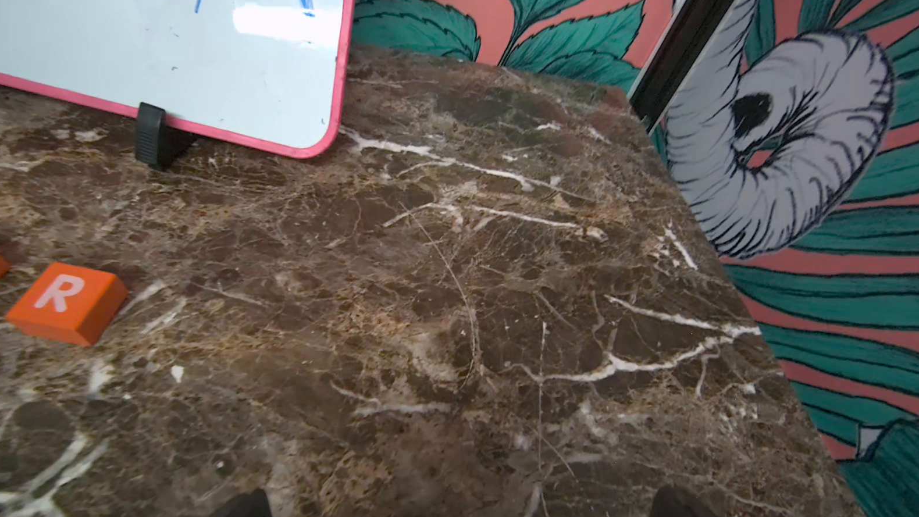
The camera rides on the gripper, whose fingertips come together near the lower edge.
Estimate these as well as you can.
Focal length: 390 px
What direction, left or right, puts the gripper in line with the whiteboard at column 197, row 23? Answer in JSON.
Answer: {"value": "left"}
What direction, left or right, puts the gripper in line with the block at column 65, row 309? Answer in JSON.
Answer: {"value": "left"}
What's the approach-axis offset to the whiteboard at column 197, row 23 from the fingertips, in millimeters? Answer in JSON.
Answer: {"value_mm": 202}
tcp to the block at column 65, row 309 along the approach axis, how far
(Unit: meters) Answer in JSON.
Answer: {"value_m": 0.089}
